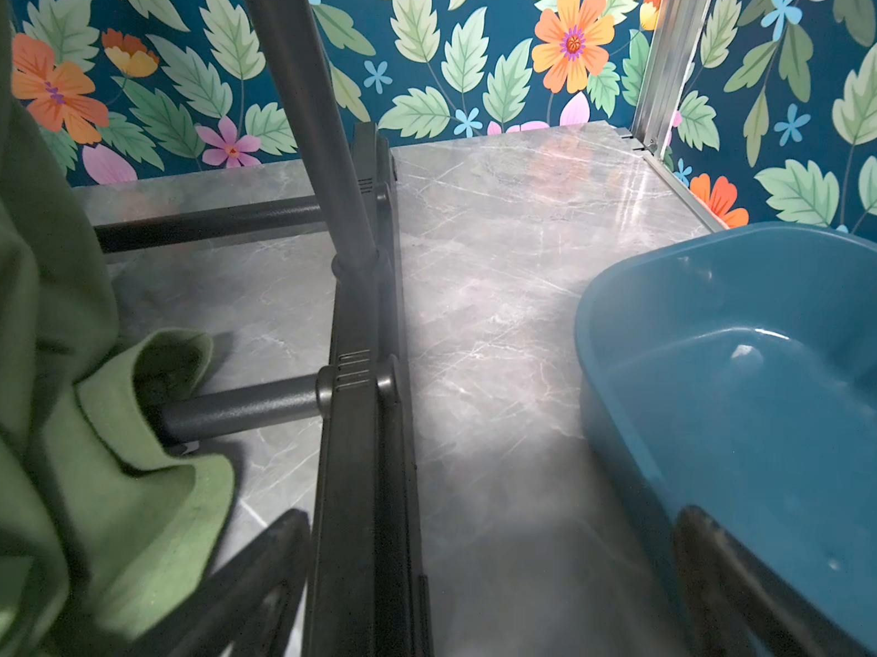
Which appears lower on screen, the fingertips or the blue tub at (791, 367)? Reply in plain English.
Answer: The fingertips are lower in the picture.
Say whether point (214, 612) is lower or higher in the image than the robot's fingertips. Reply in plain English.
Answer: In the image, point (214, 612) appears lower than the robot's fingertips.
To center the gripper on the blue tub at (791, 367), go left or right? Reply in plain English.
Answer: Should be right.
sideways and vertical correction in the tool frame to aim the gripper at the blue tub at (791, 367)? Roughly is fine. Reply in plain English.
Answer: Shift 7 in to the right and 1 in down.
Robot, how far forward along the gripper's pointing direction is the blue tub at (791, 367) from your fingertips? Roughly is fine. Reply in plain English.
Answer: 4 in or so.
